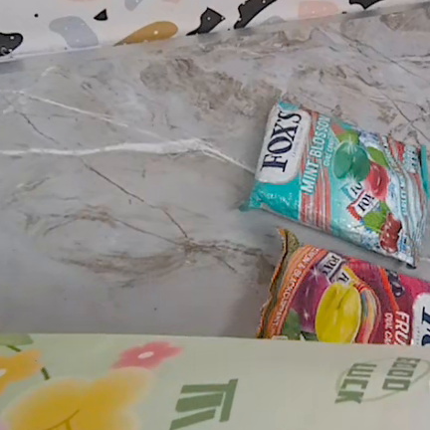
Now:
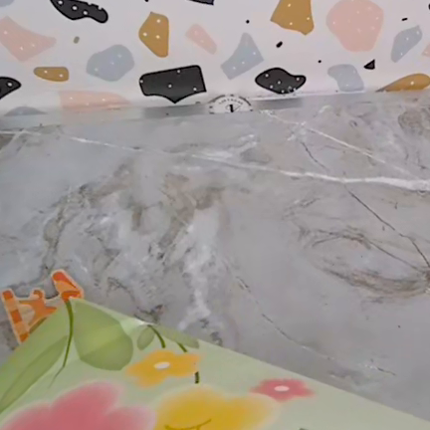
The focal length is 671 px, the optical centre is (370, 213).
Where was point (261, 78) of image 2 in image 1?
out of view
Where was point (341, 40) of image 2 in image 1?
out of view
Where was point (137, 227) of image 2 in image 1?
out of view
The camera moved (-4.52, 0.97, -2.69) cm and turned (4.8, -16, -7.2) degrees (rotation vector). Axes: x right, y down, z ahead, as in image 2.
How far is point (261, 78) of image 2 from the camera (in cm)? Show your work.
Same point in image 1: out of view, so can't triangulate
Depth ≈ 64.1 cm
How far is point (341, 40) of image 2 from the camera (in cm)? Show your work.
Same point in image 1: out of view, so can't triangulate
Depth ≈ 64.3 cm
